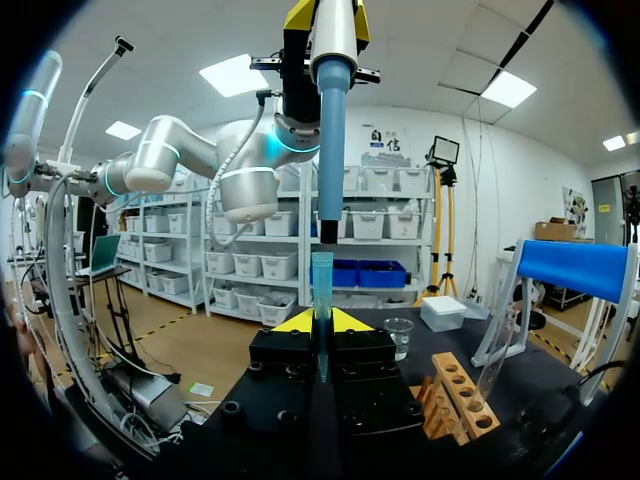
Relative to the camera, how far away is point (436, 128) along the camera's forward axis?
220.2cm

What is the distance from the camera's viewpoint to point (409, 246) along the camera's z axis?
2.251 metres

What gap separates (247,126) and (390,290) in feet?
5.730

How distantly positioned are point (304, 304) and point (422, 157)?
6.967ft

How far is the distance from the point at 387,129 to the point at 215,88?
214.9 centimetres

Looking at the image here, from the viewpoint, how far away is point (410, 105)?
2169 millimetres

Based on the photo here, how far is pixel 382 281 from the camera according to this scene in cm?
174.7

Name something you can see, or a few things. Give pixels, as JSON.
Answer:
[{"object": "rack", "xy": [455, 395]}, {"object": "blue-topped pipette stand", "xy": [575, 269]}, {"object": "small beaker", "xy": [397, 337]}]

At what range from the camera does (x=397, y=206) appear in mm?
1733

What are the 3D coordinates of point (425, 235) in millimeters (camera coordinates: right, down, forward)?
(1098, 18, 2108)

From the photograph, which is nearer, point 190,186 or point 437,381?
point 437,381

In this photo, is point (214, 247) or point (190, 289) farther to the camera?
point (214, 247)

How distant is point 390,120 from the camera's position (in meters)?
2.285

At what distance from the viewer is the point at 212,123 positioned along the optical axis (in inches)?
102.62

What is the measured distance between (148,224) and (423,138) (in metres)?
3.883

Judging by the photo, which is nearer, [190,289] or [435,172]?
[435,172]

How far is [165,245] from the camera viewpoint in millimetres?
2477

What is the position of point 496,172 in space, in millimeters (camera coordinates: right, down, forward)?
(2371, -844, 2093)
